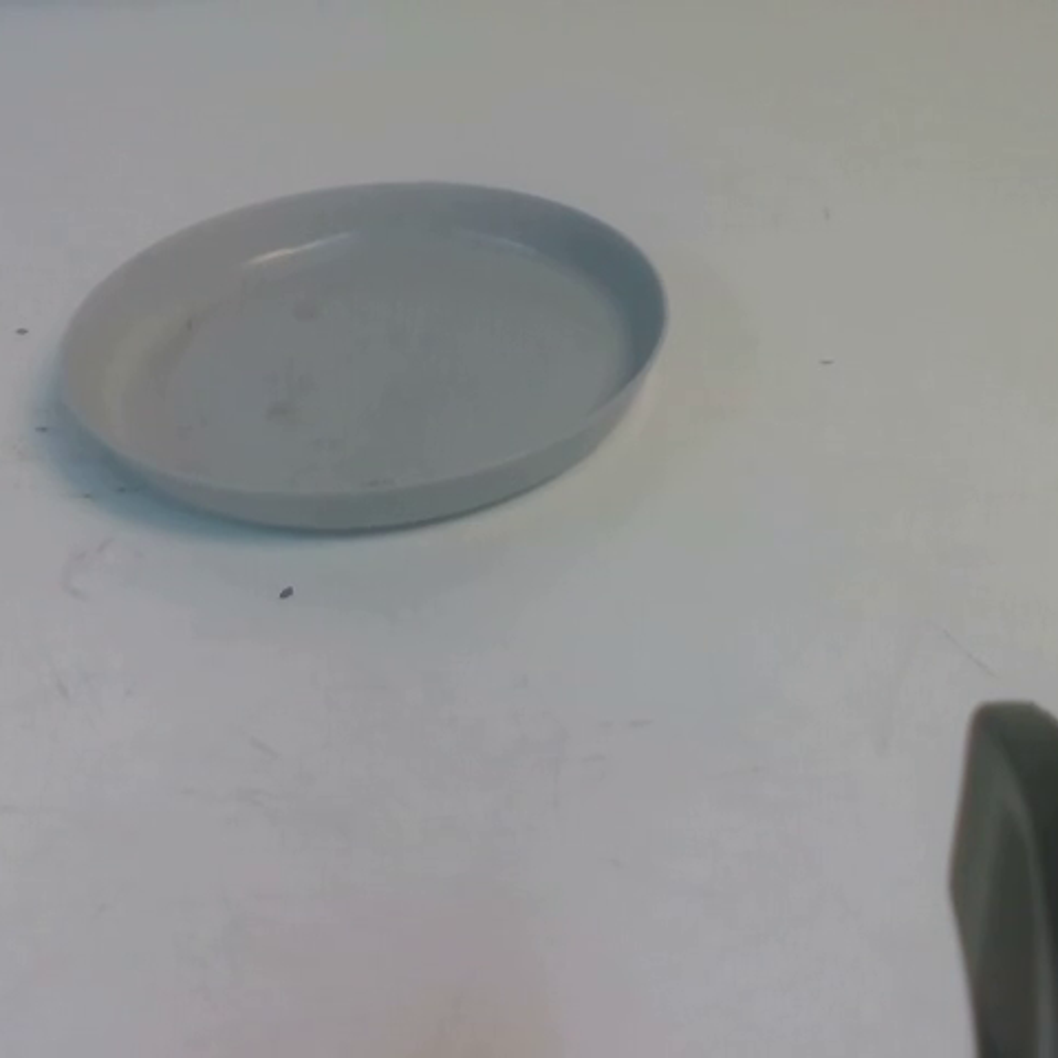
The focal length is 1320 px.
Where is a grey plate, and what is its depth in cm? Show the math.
Location: (378, 353)
Opposite edges: (65, 357), (651, 357)
Size in pixels = 651 - 65 = 586 px
Real size ≈ 17.9 cm
Distance from the camera = focal length · real size / size in pixels = 1320 · 17.9 / 586 = 40.3 cm
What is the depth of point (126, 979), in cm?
25.8
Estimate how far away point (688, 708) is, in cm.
30.9
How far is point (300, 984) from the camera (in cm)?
25.7
